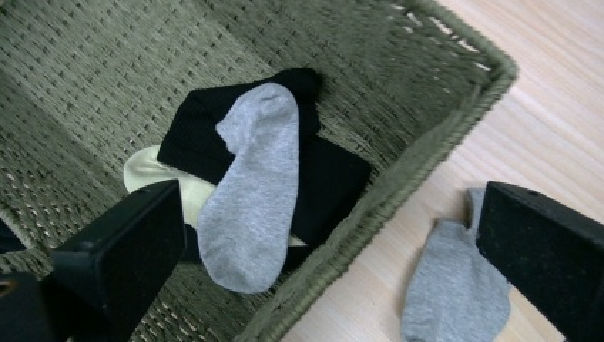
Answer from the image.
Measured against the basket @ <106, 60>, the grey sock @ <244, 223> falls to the right in the image.
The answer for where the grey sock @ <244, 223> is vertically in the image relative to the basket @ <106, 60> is down.
